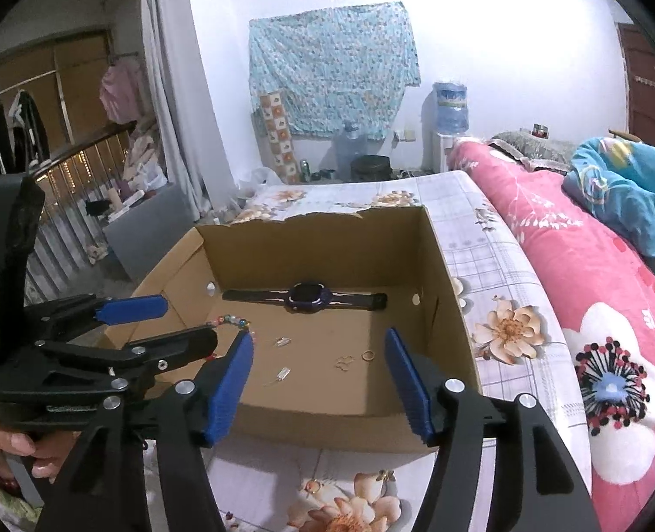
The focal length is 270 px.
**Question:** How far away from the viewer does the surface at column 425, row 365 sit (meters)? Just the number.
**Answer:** 0.090

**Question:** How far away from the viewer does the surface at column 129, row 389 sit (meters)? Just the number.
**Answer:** 0.067

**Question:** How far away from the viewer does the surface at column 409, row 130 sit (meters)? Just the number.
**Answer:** 1.815

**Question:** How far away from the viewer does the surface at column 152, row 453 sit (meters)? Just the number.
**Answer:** 0.183

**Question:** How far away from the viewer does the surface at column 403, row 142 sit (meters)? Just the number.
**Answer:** 1.886

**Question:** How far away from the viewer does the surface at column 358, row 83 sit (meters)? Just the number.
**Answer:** 1.659

